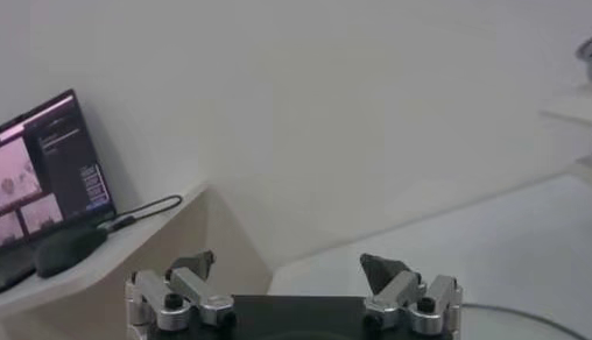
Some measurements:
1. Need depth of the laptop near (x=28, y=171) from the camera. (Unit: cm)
Approximately 73.0 cm.
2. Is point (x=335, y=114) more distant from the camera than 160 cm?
Nope.
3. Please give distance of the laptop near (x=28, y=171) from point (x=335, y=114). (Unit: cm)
Approximately 61.2 cm.
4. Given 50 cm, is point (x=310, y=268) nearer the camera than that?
Nope.
